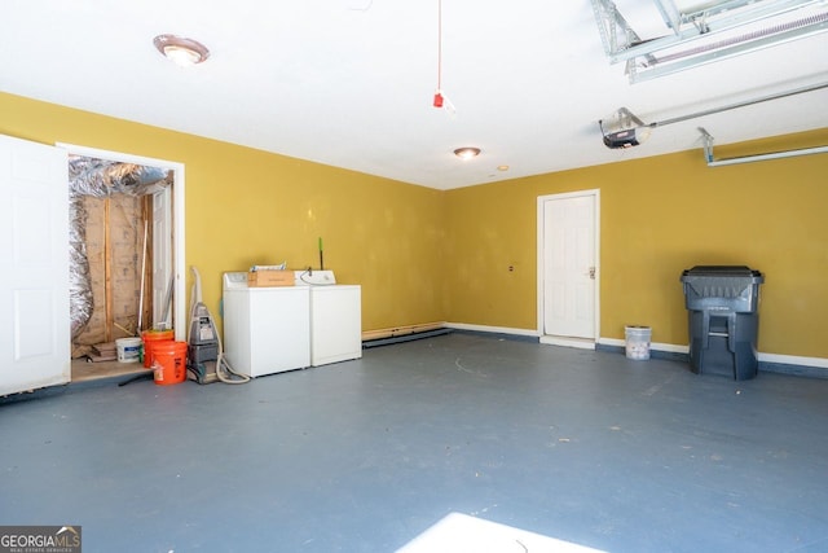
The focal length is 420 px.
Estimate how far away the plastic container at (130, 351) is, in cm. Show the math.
Opposite edges: (115, 346), (141, 346)
True size ≈ 29.1 cm
Apparent size = 141 − 115 = 26 px
Depth = focal length × true size / apparent size = 420 × 29.1 / 26 = 470.1 cm
